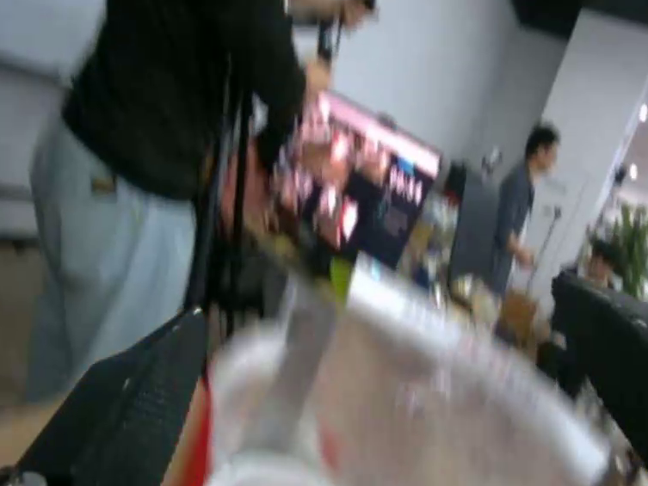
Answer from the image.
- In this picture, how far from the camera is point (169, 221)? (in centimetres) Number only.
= 89
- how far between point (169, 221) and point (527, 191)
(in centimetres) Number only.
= 243
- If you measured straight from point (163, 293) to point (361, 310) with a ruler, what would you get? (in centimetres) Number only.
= 67
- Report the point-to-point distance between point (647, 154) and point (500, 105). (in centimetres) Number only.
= 171
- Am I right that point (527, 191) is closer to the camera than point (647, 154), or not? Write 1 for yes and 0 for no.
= 1
